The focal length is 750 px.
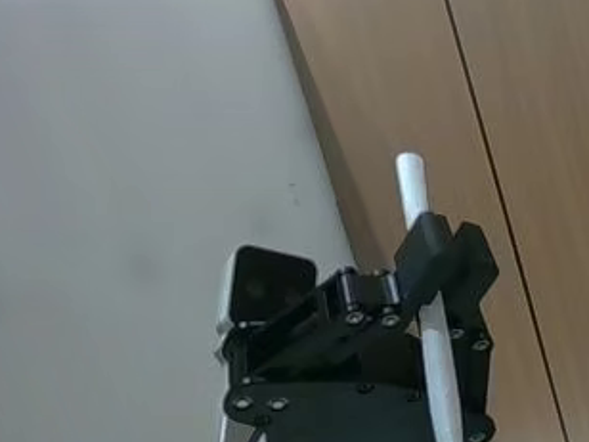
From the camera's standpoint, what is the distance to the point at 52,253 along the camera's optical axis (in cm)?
89.2

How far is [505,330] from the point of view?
0.711 metres

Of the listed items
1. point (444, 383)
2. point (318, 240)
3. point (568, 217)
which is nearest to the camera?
point (444, 383)

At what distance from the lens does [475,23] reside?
635 millimetres

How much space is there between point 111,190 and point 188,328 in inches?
7.22

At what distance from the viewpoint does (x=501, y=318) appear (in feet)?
2.341

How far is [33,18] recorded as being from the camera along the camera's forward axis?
91.4 centimetres

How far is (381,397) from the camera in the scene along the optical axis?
0.711 ft

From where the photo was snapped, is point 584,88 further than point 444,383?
Yes

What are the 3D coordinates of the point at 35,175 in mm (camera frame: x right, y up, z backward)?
(-283, 48, -895)

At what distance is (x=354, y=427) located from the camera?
0.225 meters

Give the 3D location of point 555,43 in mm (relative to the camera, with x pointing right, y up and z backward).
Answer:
(193, 132, -549)

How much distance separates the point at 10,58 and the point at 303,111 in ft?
1.118

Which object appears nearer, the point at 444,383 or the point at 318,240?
the point at 444,383

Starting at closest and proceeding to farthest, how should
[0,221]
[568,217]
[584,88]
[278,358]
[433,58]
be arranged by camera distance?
[278,358]
[584,88]
[568,217]
[433,58]
[0,221]

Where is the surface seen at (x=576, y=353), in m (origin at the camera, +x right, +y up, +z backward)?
(0.243, -0.113, -0.615)

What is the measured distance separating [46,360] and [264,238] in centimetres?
29.2

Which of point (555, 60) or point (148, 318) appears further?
point (148, 318)

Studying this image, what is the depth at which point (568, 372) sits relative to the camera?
63.1cm

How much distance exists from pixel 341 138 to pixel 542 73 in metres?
0.402

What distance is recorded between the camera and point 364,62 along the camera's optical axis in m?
0.837

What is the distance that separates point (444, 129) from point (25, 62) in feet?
1.579

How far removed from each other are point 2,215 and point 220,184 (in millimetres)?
245
